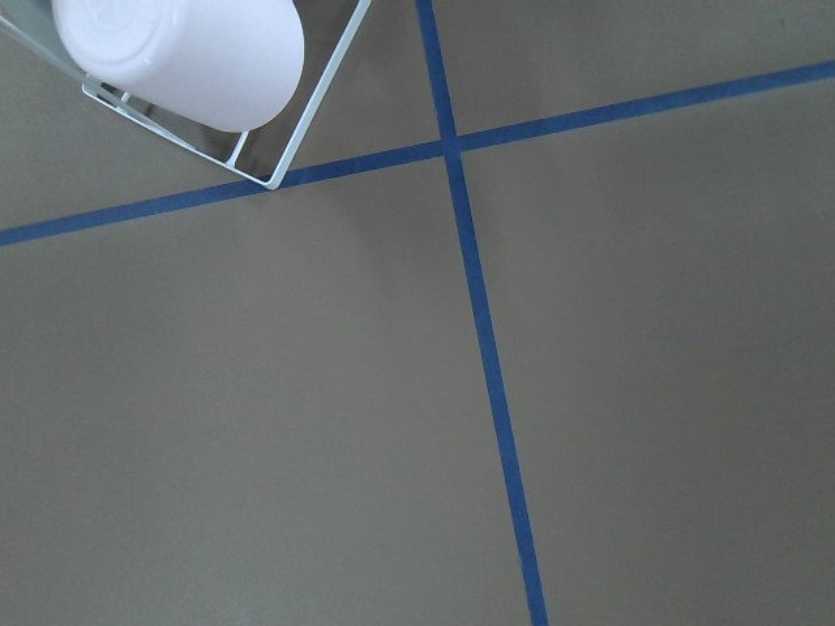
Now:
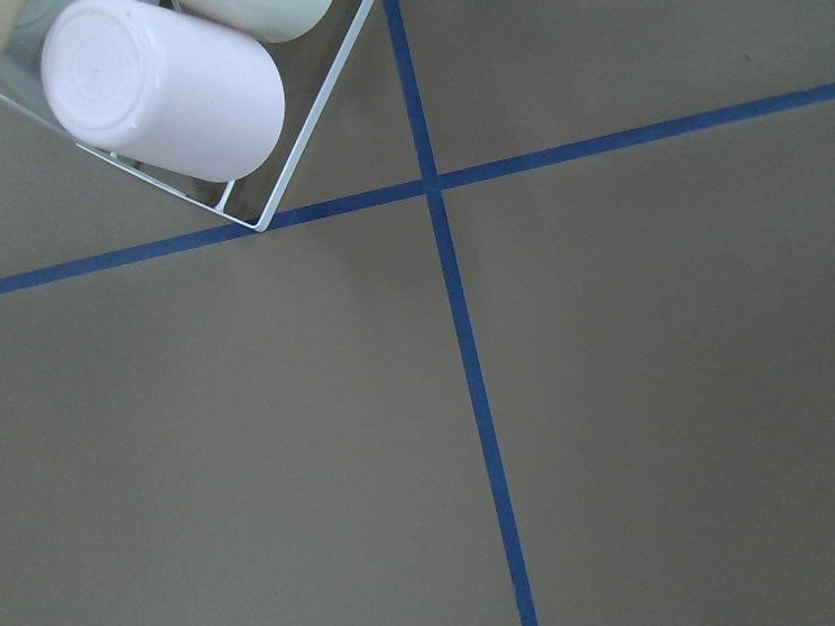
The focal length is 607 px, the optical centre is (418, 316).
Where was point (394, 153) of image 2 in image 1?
[413, 111]
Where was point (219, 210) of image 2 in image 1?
[230, 165]
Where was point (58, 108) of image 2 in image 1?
[68, 39]
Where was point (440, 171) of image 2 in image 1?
[460, 132]
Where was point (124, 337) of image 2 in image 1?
[129, 293]
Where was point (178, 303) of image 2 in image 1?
[185, 260]
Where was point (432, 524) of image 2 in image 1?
[439, 493]
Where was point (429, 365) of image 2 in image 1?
[442, 332]
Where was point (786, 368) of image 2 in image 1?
[806, 346]
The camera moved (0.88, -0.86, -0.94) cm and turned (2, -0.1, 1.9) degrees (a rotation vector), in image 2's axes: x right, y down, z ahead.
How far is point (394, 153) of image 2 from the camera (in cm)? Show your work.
Same point in image 1: (413, 111)
Lens distortion: small
Without the rotation = (413, 111) rotated by (-2, 0.1, -1.9) degrees = (408, 135)
Disparity in y = 135 − 153 = -18 px
Pixels from centre = 135 − 316 = -181 px
Depth = (focal length × move down − pixels from centre × move ahead) / disparity = (607 × (-0.86) − (-181) × (-0.94)) / (-18) = (-522.02 − 170.14) / (-18) = -692.16 / (-18) = 38.5 cm
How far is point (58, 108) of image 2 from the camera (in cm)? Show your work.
Same point in image 1: (68, 39)
Lens distortion: small
Without the rotation = (68, 39) rotated by (-2, 0.1, -1.9) degrees = (66, 76)
Disparity in y = 76 − 108 = -32 px
Pixels from centre = 76 − 316 = -240 px
Depth = (focal length × move down − pixels from centre × move ahead) / disparity = (607 × (-0.86) − (-240) × (-0.94)) / (-32) = (-522.02 − 225.6) / (-32) = -747.62 / (-32) = 23.4 cm
